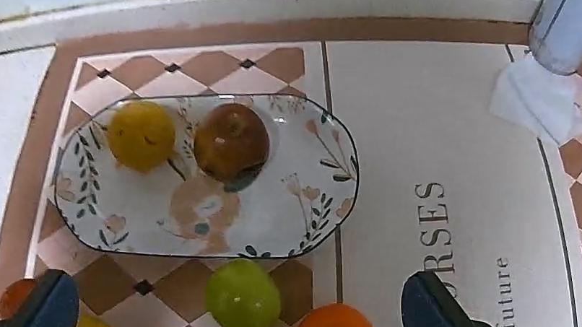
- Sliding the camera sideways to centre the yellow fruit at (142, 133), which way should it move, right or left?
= left
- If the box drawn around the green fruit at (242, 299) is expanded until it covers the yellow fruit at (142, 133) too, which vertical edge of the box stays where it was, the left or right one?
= right
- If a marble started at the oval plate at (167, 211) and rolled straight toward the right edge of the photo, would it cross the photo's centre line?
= yes
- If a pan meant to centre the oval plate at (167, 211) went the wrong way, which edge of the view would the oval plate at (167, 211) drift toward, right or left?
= left
